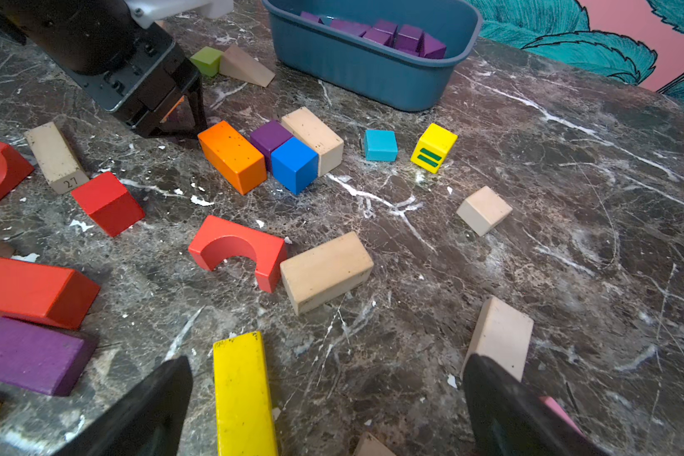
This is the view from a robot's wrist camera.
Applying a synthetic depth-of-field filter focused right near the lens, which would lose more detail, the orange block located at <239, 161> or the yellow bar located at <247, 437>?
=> The orange block
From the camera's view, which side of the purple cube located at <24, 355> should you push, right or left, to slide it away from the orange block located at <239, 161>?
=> Right
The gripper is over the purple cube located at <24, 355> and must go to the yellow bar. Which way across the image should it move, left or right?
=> Right
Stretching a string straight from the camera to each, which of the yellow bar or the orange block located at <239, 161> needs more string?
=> The orange block
